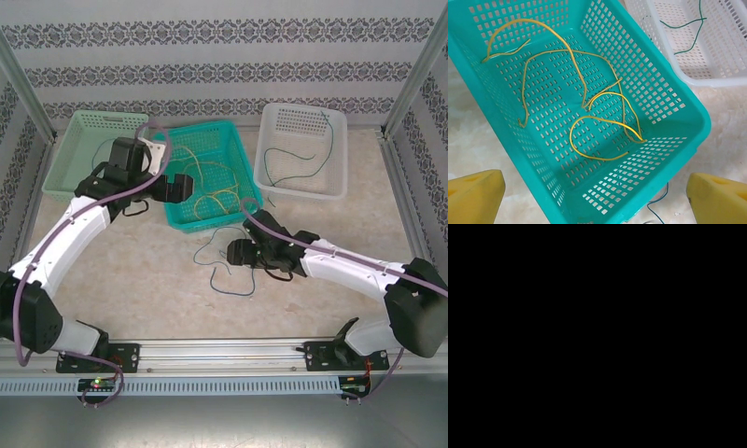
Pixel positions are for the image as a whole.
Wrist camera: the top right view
<question>how far do the fingers have to go forward to get to the teal basket at pixel (676, 105)
Options: 4.1 inches | 8.1 inches | 2.1 inches | 16.1 inches</question>
<answer>8.1 inches</answer>
<question>Which way is the teal basket at pixel (676, 105) from the gripper, left or right?
Options: right | left</question>
<answer>right</answer>
